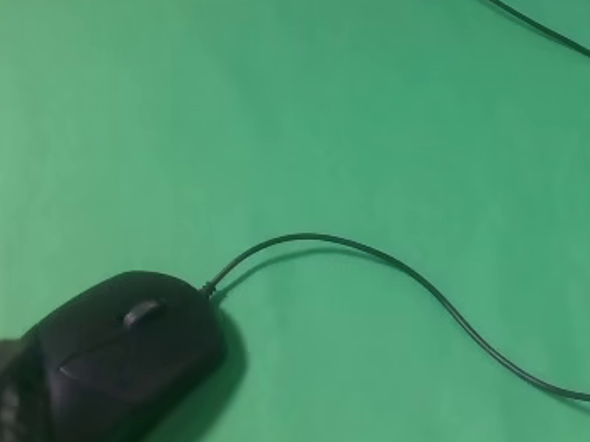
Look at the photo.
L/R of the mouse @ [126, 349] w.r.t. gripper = left
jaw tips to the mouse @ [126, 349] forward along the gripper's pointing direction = 223 mm
